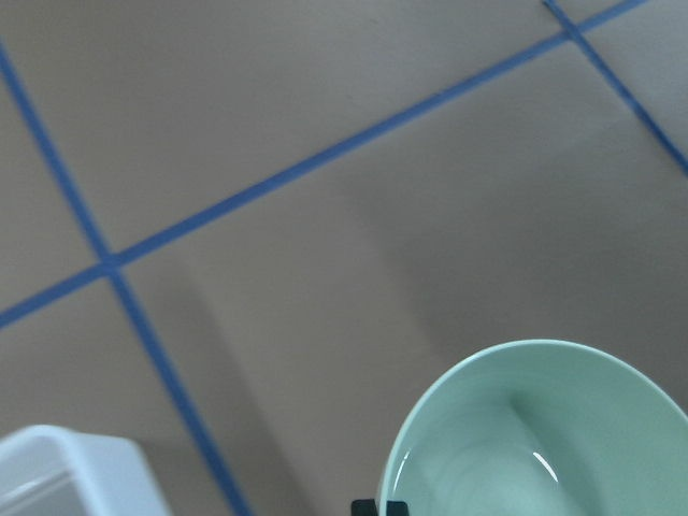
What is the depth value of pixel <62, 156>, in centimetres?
Roughly 35.2 cm.

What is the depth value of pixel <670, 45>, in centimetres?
Roughly 41.5 cm.

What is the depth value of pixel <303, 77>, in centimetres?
Roughly 38.2 cm.

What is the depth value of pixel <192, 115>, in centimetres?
Roughly 36.8 cm.

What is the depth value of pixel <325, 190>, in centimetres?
Roughly 35.9 cm.

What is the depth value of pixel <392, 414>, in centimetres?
Roughly 32.0 cm.

